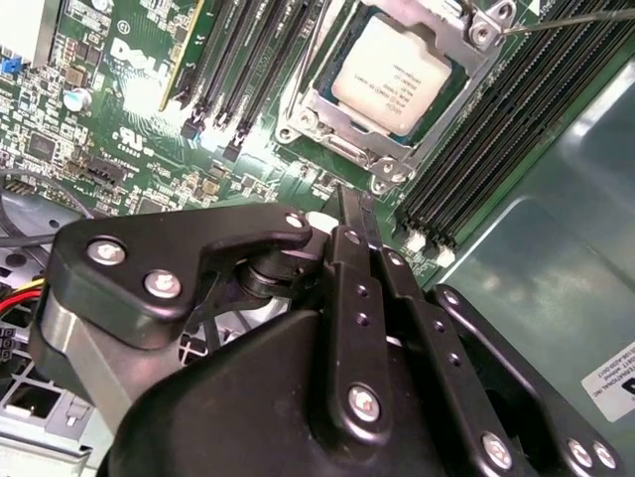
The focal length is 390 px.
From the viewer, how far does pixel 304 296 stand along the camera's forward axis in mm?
116

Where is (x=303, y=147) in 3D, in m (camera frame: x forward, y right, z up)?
(0.196, -0.007, 0.044)

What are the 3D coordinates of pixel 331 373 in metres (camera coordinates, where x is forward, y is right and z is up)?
(0.066, 0.003, -0.023)

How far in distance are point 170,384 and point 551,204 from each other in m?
0.187

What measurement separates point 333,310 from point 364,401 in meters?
0.023

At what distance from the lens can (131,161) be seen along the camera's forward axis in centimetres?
19.9

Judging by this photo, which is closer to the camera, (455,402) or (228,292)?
(455,402)

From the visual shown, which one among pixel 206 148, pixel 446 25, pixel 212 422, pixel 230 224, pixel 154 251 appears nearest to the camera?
pixel 212 422

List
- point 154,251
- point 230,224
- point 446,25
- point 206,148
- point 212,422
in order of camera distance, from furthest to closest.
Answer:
point 206,148 → point 446,25 → point 230,224 → point 154,251 → point 212,422

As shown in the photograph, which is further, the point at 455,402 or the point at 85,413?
the point at 85,413

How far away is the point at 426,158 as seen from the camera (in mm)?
199

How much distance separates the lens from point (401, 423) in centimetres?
7.2

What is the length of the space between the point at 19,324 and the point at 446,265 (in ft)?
0.779

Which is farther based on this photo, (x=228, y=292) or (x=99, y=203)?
(x=99, y=203)

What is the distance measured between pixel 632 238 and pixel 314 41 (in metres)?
0.147

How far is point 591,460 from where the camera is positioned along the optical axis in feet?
0.258

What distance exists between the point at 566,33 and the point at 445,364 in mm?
166

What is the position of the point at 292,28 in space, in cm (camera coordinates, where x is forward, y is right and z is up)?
(16.7, -1.0, 8.9)

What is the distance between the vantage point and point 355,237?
0.409 feet

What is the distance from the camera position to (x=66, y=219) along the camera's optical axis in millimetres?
231

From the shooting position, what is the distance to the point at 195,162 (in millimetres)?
200

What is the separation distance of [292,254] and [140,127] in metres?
0.127

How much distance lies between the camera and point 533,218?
0.191 meters
